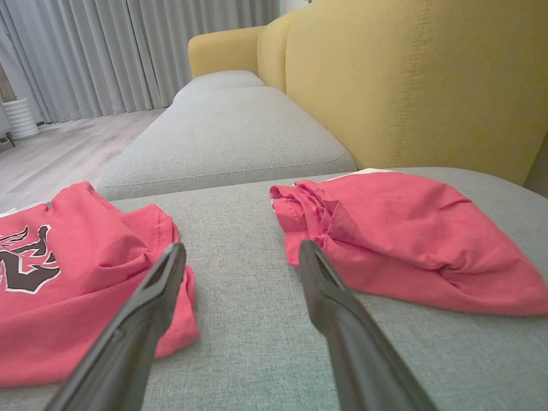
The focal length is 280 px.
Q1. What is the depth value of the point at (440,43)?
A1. 18.1 in

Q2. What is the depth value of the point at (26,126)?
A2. 99.5 in

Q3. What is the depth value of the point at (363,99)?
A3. 23.9 in

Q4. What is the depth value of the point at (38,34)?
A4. 110.5 in

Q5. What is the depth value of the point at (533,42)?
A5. 18.3 in

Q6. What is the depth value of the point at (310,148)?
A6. 23.4 in

